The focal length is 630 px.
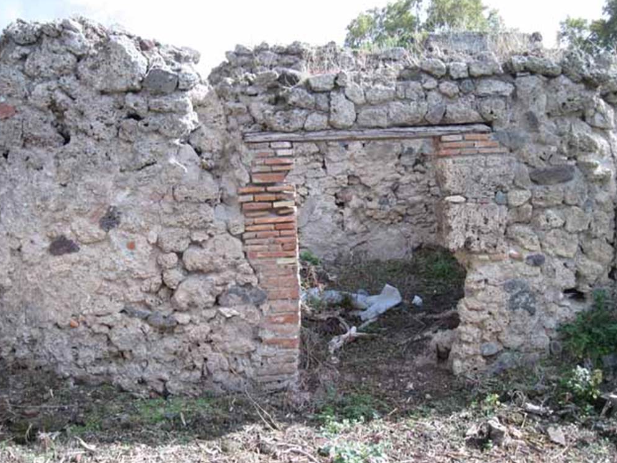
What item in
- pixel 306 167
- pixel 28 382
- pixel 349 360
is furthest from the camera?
pixel 306 167

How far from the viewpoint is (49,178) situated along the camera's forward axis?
15.3 feet

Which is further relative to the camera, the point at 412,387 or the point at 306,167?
the point at 306,167

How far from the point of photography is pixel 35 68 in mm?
4623

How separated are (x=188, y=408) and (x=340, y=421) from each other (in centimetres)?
110

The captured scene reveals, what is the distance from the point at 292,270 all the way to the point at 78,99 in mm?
2025

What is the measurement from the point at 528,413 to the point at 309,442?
1611 mm

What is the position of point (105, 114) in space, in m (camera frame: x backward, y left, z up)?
(-4.67, 1.50, 0.86)

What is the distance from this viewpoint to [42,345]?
472cm

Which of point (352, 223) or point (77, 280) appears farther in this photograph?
point (352, 223)

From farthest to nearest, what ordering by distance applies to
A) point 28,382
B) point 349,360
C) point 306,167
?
1. point 306,167
2. point 349,360
3. point 28,382

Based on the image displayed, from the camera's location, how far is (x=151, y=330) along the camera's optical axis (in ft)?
15.8

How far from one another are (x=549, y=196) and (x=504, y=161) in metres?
0.46

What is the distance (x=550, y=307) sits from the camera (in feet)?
16.9

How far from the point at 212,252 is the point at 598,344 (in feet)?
10.2

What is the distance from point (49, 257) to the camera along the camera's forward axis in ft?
15.3

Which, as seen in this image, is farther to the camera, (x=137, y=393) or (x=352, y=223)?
(x=352, y=223)

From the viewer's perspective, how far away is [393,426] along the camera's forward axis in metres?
4.48

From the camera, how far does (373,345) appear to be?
19.9 feet

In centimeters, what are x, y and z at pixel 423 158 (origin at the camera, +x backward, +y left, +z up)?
(-937, -171, 108)

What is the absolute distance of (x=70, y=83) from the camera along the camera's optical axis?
15.3 ft

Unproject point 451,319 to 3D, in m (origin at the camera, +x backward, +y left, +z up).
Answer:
(-6.38, -1.44, -0.89)

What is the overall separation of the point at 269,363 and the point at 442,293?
3.02 m
